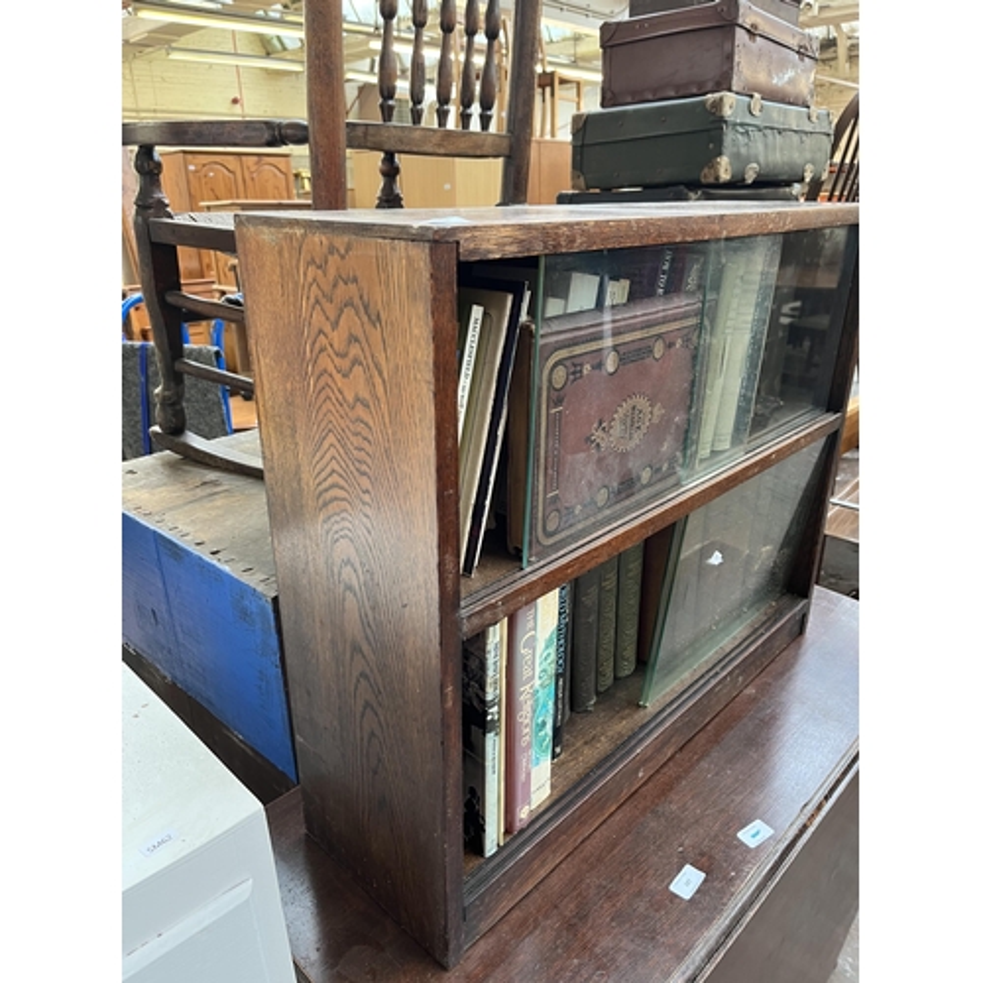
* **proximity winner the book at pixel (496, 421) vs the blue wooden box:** The book
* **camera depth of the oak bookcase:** 39 inches
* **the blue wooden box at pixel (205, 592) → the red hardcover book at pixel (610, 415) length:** 26 inches
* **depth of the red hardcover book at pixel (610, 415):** 46 inches
